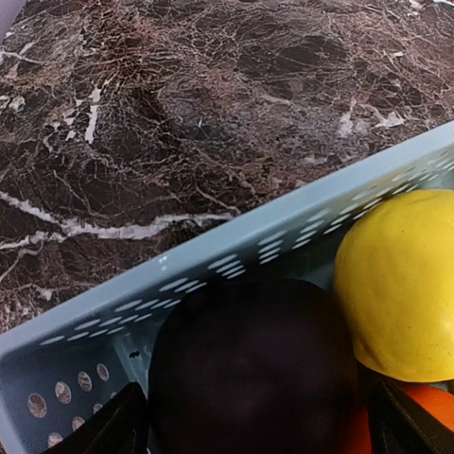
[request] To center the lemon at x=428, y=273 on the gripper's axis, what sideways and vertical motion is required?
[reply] Right 5 cm, then up 4 cm
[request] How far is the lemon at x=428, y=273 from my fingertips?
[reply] 6 cm
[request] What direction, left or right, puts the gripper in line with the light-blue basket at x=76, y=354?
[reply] Left
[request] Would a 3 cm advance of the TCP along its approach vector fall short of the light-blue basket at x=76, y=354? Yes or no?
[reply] No
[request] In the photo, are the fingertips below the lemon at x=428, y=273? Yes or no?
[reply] Yes
